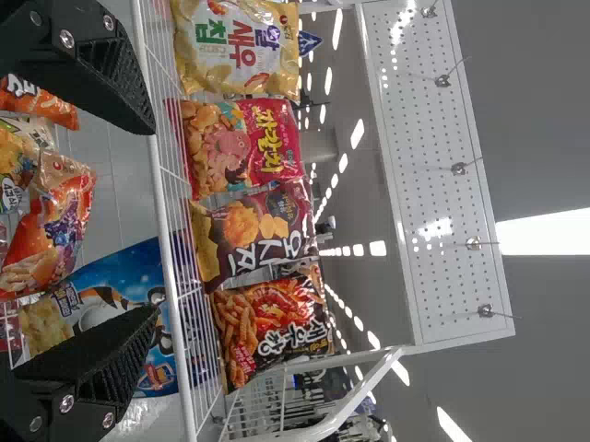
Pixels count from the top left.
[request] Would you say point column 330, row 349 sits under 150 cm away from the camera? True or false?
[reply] true
